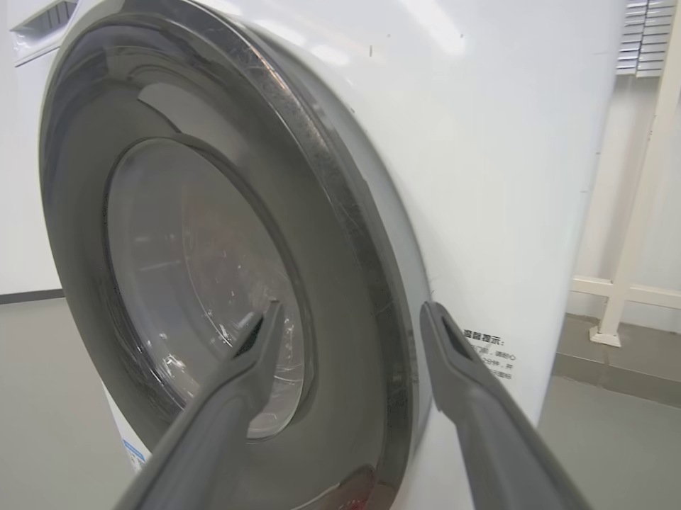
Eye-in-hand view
Between the surface at x=72, y=84 and the surface at x=71, y=474, the lens is nearest to the surface at x=72, y=84.
The surface at x=82, y=258 is at a depth of 38.5 cm.
As far as I can tell, the surface at x=292, y=178 is 16.8 cm from the camera.
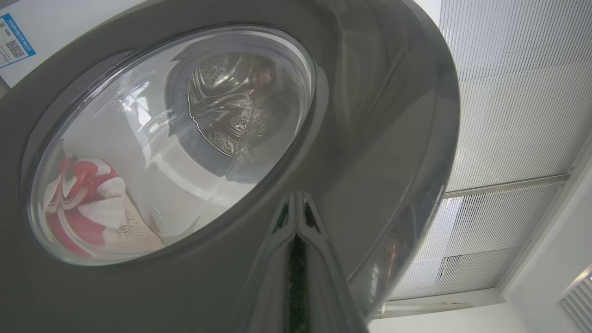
Between the surface at x=480, y=47 and the surface at x=473, y=265, the lens is nearest to the surface at x=480, y=47.
The surface at x=458, y=286 is at a depth of 221.4 cm.
As far as I can tell, the surface at x=482, y=265 is 202.5 cm from the camera.
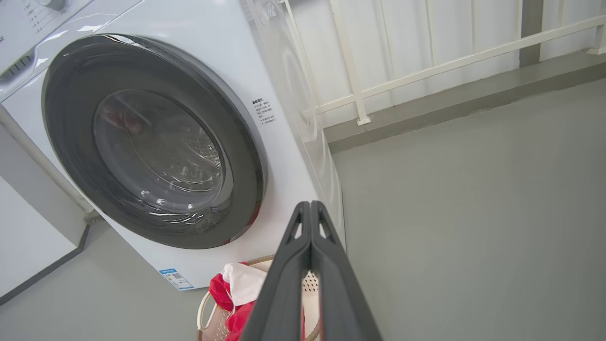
Between the surface at x=479, y=281 and the surface at x=370, y=77, the lens is nearest to the surface at x=479, y=281.
The surface at x=482, y=77 is at a depth of 122.6 cm.
As far as I can tell, the surface at x=465, y=63 is 110.5 cm from the camera.
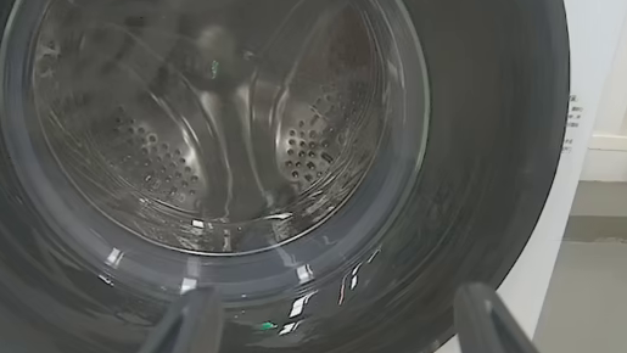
Between the surface at x=419, y=15 and the surface at x=620, y=262, the lens is nearest to the surface at x=419, y=15.
The surface at x=154, y=48 is at a depth of 45.3 cm.
As far as I can tell, the surface at x=246, y=296 is 50.8 cm from the camera.
